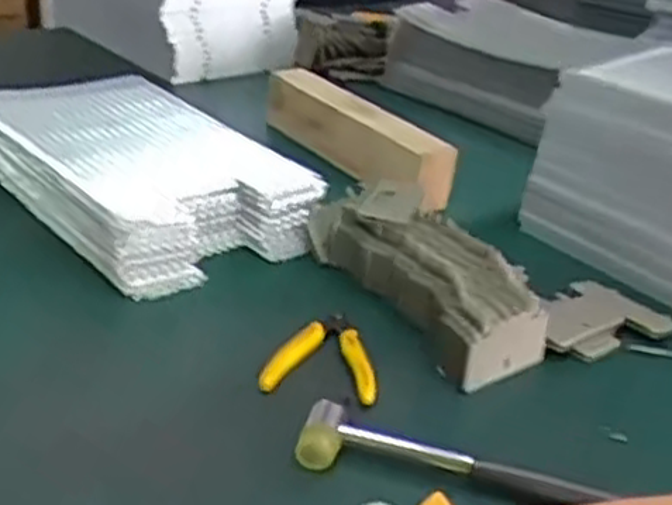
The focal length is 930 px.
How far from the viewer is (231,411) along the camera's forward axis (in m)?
0.629

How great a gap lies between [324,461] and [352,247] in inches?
9.85

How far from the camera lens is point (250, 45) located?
4.072ft

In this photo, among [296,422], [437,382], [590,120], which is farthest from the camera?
[590,120]

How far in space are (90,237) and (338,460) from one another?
294 millimetres

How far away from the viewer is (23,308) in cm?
68.4

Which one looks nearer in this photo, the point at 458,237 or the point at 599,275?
the point at 458,237

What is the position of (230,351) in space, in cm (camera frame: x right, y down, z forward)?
(-7.8, 7.4, 68.8)

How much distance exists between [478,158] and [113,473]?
22.65 inches

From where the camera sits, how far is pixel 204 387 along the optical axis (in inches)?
25.42

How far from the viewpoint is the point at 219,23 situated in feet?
3.983

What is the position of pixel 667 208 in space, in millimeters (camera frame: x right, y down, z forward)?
(273, -37, 782)

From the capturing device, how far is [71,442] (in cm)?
60.0

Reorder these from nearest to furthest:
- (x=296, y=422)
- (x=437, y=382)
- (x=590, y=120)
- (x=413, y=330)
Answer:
(x=296, y=422) → (x=437, y=382) → (x=413, y=330) → (x=590, y=120)

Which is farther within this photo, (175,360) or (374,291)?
(374,291)

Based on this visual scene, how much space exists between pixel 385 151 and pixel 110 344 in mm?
390

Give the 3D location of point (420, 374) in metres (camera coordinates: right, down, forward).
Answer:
(0.061, 0.088, 0.677)

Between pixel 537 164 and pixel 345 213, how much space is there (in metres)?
0.210

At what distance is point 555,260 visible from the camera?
88.1cm

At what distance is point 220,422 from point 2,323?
17.8 centimetres

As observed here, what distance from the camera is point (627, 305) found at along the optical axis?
0.768 meters

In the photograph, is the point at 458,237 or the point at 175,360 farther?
the point at 458,237

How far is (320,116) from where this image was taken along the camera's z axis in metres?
1.014
